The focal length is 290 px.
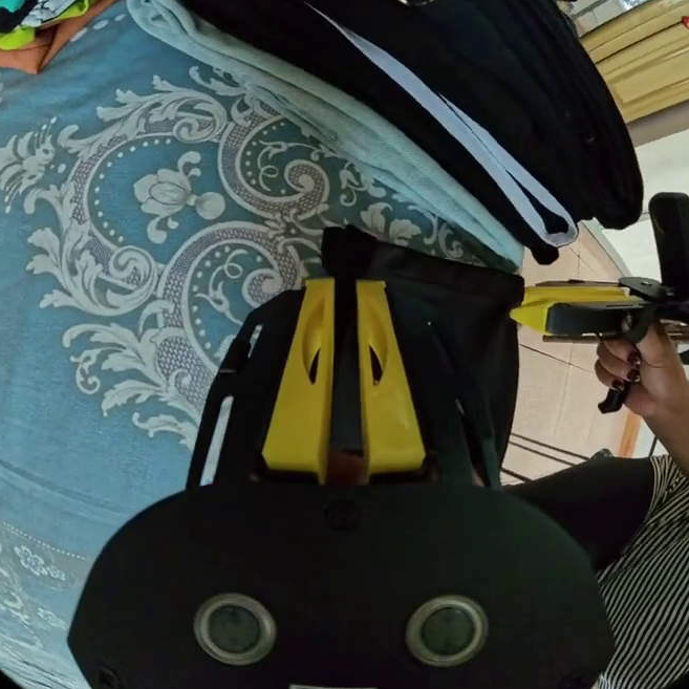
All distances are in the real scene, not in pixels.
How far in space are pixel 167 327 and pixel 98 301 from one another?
3.12 inches

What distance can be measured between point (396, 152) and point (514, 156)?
0.122 meters

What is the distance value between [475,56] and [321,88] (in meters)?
0.144

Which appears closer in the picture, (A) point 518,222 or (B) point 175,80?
(B) point 175,80

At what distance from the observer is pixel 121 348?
0.816 ft

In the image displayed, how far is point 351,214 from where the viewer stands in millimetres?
317

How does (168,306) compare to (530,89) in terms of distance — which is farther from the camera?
(168,306)

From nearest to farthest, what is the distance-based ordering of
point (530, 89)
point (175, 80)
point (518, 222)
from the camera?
point (530, 89)
point (175, 80)
point (518, 222)

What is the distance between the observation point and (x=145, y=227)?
235 millimetres

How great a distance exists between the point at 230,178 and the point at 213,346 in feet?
0.575

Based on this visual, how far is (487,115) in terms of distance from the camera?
0.609 feet

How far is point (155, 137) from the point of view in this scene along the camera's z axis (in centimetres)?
21.5

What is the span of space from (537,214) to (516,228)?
0.035 meters

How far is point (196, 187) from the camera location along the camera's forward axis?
0.809 feet

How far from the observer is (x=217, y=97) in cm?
22.7

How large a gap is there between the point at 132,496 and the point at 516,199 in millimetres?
560

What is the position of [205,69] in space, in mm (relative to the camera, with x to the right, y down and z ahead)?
(-160, -299, 211)

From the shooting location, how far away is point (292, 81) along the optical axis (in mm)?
197

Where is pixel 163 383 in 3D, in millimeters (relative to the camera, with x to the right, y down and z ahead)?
(-186, 46, 273)

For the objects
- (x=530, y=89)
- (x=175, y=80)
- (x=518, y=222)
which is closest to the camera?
(x=530, y=89)

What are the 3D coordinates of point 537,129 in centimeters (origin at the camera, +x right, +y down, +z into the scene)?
(17.5, -18.1, 18.1)

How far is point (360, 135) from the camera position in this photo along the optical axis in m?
0.250
